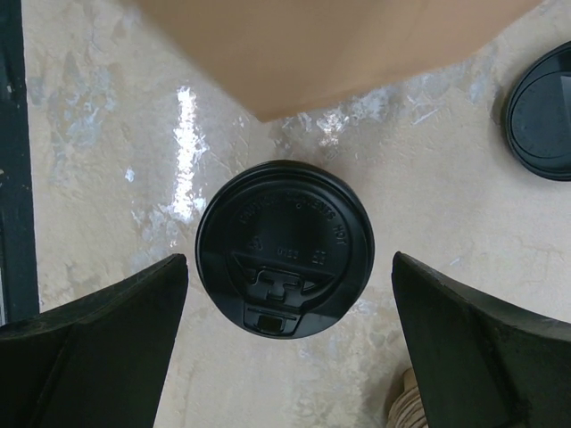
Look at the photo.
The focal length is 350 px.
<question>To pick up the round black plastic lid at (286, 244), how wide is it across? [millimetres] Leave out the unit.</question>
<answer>84</answer>
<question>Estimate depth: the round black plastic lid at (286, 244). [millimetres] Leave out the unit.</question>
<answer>165</answer>
